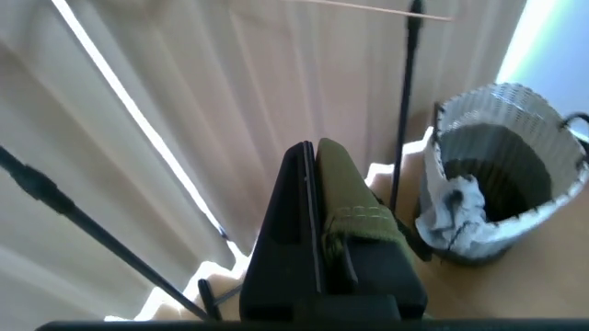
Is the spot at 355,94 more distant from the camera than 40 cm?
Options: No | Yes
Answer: Yes
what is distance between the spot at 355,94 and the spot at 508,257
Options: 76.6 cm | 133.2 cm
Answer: 76.6 cm
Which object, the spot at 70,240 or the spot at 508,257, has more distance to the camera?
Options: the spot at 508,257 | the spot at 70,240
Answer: the spot at 508,257
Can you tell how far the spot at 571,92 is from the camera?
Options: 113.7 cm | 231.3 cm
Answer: 113.7 cm
